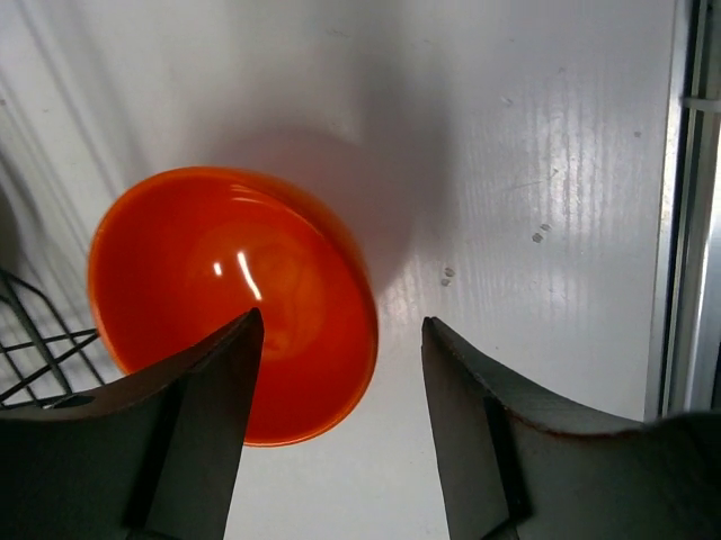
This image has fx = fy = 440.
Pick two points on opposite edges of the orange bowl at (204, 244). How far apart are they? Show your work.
Real span: about 10.6 cm
Edge pixels: (103, 217), (371, 373)
Apparent span = sqrt((371 - 103)^2 + (373 - 217)^2) = 310 px
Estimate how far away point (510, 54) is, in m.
0.16
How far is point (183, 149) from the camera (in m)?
0.20
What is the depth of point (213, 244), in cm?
18.4
